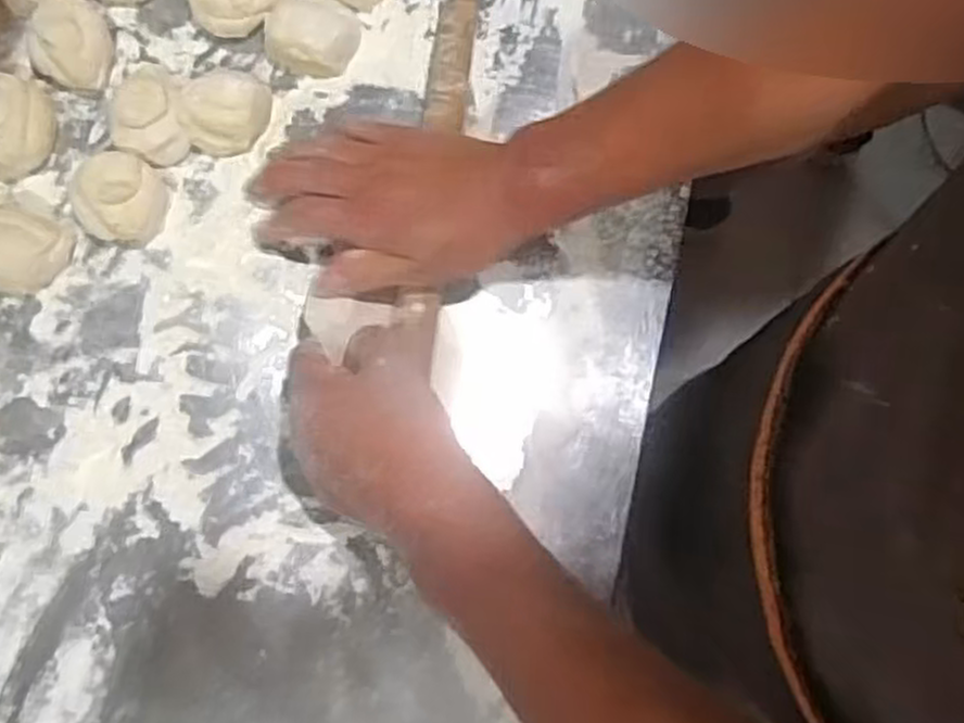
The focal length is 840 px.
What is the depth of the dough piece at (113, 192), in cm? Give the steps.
Edge pixels: (69, 196), (170, 196)
Real size ≈ 6.0 cm
Size in pixels = 170 - 69 = 101 px
Depth = focal length · real size / size in pixels = 840 · 6.0 / 101 = 49.9 cm
